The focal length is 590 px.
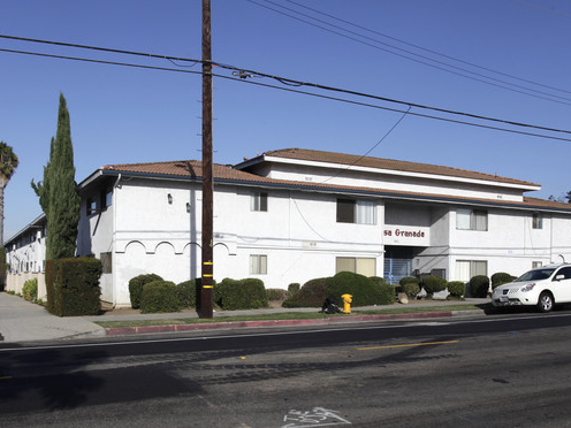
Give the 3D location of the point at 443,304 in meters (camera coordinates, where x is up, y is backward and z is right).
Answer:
(-3.98, -25.52, 6.97)

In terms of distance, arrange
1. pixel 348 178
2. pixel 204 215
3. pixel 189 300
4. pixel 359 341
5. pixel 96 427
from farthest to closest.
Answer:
pixel 348 178, pixel 189 300, pixel 204 215, pixel 359 341, pixel 96 427

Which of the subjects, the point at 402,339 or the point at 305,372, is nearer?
the point at 305,372

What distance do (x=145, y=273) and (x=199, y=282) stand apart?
3.69 metres

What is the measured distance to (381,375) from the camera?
8.91m

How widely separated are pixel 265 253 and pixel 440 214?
36.6 ft

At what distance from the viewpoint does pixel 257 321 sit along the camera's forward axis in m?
18.0

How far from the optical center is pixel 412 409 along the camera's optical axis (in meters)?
6.95

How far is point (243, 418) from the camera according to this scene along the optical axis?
6.59 m

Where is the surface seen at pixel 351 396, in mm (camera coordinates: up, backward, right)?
(-2379, -7603, 864)

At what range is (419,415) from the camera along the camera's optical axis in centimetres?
665

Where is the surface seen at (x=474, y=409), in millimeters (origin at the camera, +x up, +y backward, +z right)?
(-2355, -6986, 2286)

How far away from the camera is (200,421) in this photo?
254 inches

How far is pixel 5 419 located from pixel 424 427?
15.0ft

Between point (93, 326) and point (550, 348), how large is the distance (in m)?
12.0

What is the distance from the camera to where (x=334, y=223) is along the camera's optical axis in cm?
2896

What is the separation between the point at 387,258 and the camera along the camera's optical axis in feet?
108

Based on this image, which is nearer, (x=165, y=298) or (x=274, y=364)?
(x=274, y=364)

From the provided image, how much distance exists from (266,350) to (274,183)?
1590cm

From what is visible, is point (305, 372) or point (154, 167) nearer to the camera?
point (305, 372)

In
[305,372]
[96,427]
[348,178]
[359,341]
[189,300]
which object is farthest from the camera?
[348,178]

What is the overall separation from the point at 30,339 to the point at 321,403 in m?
10.1

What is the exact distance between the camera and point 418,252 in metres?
33.7
